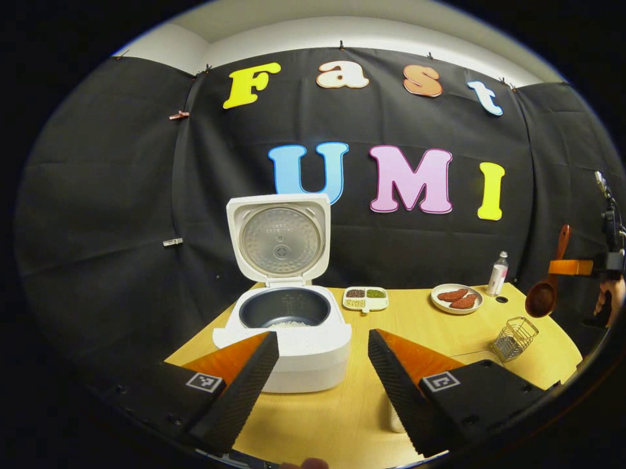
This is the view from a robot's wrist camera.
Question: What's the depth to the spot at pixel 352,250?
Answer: That's 82.5 centimeters.

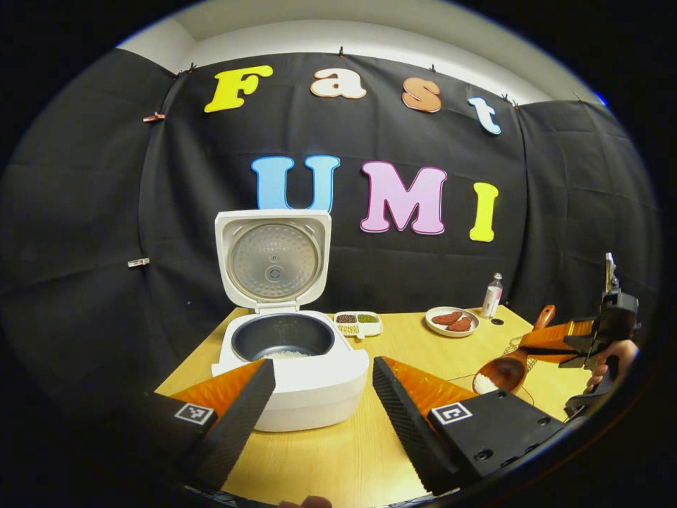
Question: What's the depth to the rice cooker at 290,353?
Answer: That's 47.7 centimeters.

